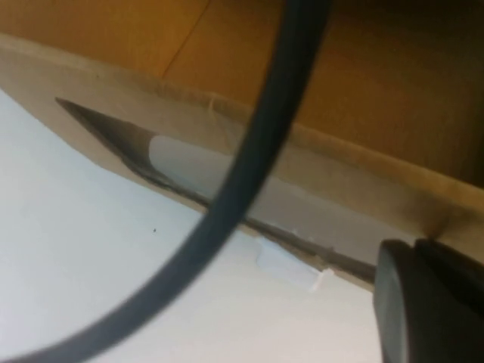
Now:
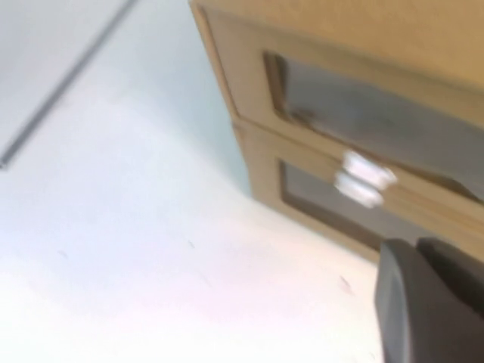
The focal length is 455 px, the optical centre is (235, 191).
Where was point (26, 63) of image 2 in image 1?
out of view
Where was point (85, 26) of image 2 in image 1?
out of view
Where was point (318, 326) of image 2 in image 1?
[334, 332]
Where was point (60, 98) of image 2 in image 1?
out of view
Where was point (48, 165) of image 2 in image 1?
out of view
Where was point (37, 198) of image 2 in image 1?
out of view
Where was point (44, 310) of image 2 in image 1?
out of view
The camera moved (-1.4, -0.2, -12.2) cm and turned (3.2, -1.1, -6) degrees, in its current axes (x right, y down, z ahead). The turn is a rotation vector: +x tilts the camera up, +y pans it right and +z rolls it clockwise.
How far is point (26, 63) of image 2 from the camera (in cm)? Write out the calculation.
Same point in image 1: out of view, so can't triangulate
Depth by eye ≈ 84.1 cm
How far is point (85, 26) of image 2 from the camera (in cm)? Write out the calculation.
Same point in image 1: out of view, so can't triangulate
Depth by eye ≈ 86.2 cm
